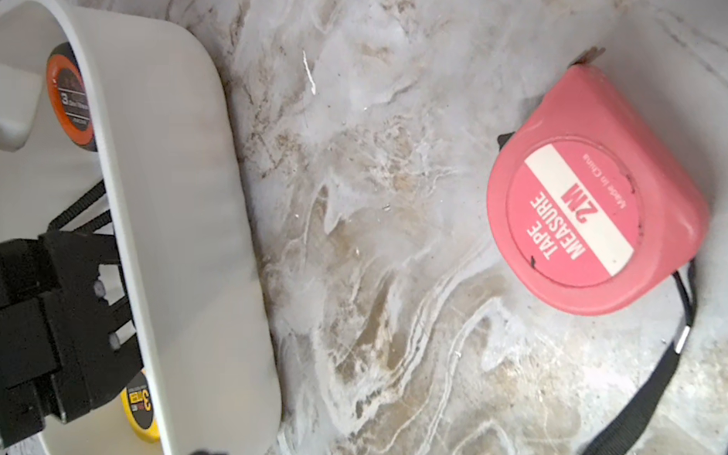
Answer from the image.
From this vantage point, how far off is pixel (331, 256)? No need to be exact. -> ~25 cm
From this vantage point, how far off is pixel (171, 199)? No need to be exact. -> ~25 cm
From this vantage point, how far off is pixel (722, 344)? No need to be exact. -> ~14 cm
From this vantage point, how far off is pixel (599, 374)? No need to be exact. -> ~17 cm
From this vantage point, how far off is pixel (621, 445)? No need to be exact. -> ~17 cm
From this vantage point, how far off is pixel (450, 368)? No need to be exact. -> ~22 cm
